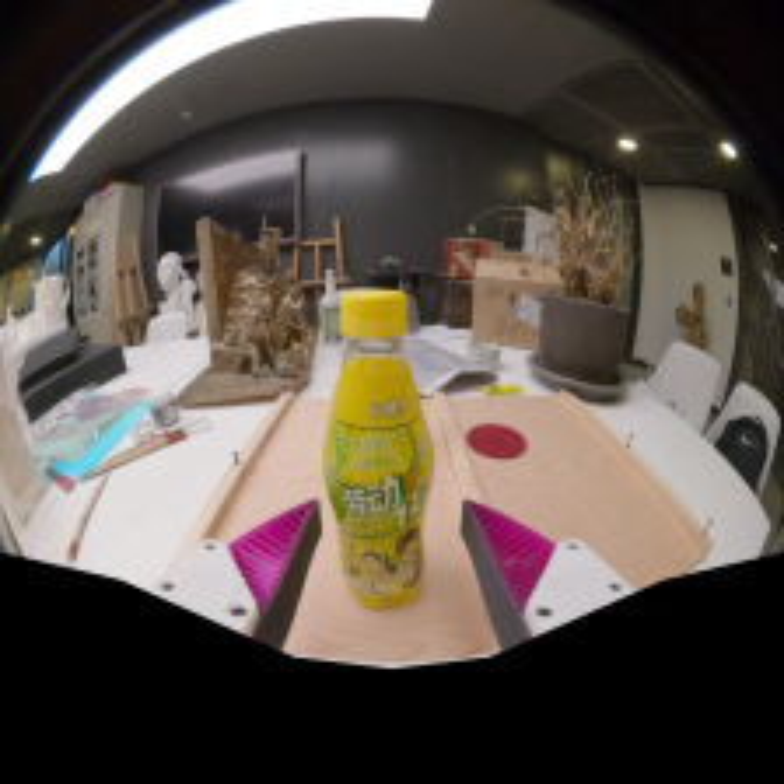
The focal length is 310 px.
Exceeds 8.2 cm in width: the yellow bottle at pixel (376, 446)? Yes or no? No
